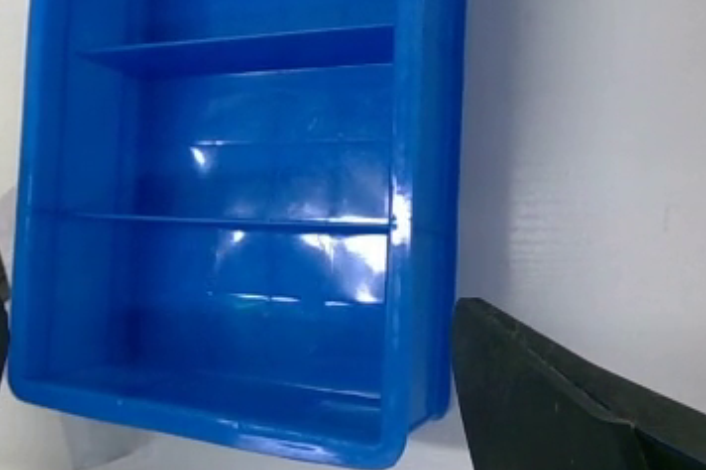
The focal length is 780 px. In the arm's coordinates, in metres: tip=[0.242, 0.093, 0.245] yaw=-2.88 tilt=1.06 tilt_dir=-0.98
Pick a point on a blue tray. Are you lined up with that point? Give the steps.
Blue tray: pixel (240, 187)
Spot straight below the gripper: (503, 300)
Offset right in the image ~ -0.132 m
Offset up in the image ~ 0.057 m
Image right, in the arm's axes = (cos(yaw), sin(yaw)) = (cos(-2.88), sin(-2.88)) = (-0.966, -0.259)
Image up, in the arm's axes = (-sin(yaw), cos(yaw)) = (0.259, -0.966)
Move = offset right * image right + offset up * image up = -0.132 * (-0.966, -0.259) + 0.057 * (0.259, -0.966) = (0.142, -0.021) m
New position = tip + move = (0.242, 0.093) + (0.142, -0.021) = (0.384, 0.072) m
Distance to move = sqrt(0.142**2 + (-0.021)**2) = 0.144 m
Lined up (within 0.02 m)? 0.144 >= 0.02, so no
